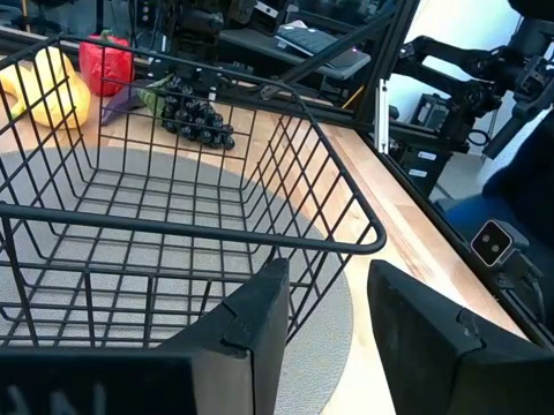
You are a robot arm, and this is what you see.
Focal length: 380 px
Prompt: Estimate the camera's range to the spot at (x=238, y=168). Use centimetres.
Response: About 48.9 centimetres.

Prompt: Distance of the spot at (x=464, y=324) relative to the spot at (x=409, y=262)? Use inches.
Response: About 14.1 inches.

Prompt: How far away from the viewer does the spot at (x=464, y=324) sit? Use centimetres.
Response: About 6.3 centimetres.

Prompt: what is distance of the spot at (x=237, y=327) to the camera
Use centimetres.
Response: About 6.5 centimetres.

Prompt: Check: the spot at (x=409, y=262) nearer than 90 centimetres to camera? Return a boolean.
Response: True

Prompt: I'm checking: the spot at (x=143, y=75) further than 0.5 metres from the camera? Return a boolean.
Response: True

